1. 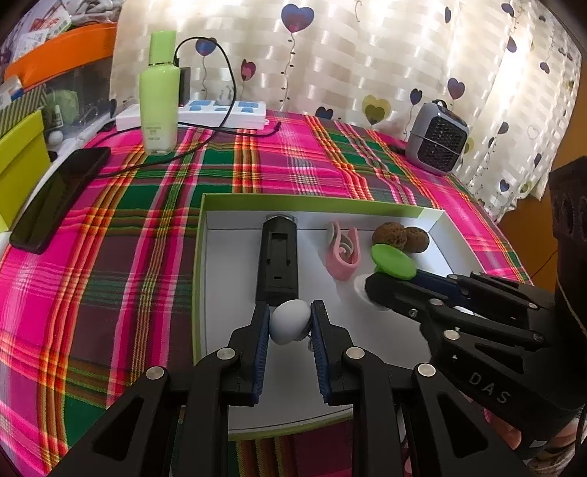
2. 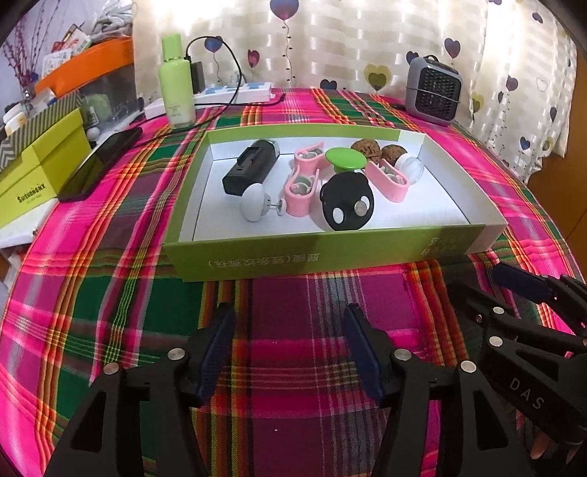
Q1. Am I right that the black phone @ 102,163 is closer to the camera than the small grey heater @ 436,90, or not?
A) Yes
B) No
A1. A

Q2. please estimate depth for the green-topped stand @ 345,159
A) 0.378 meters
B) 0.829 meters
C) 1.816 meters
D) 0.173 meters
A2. D

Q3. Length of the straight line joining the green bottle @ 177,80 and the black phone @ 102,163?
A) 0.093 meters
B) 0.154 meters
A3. B

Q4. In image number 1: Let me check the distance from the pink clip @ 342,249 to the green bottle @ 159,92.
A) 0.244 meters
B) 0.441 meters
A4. A

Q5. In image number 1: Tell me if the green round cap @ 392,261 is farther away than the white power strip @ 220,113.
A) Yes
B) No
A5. B

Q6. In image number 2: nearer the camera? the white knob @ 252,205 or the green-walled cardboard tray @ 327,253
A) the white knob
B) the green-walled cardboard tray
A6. B

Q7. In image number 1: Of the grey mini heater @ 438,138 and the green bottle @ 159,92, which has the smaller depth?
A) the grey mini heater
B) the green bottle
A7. B

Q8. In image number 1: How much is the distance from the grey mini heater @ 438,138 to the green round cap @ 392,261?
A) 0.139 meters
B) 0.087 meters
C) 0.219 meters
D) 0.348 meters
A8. D

